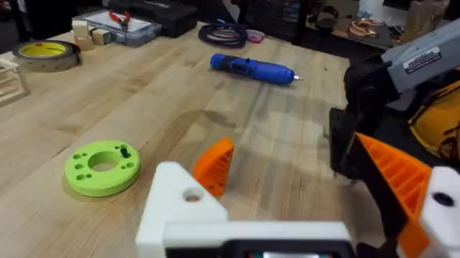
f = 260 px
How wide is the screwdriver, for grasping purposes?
4.3 centimetres
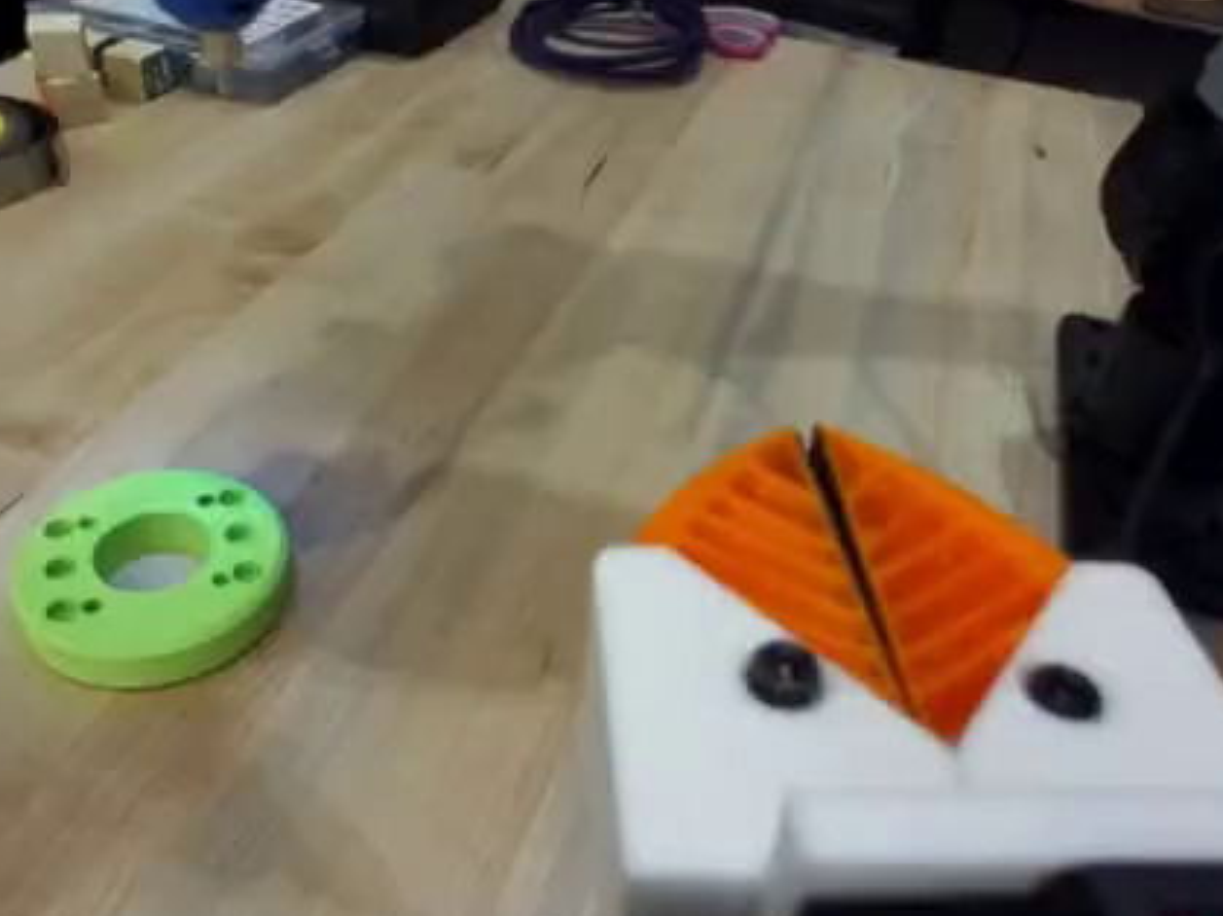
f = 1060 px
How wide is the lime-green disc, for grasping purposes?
8.7 centimetres
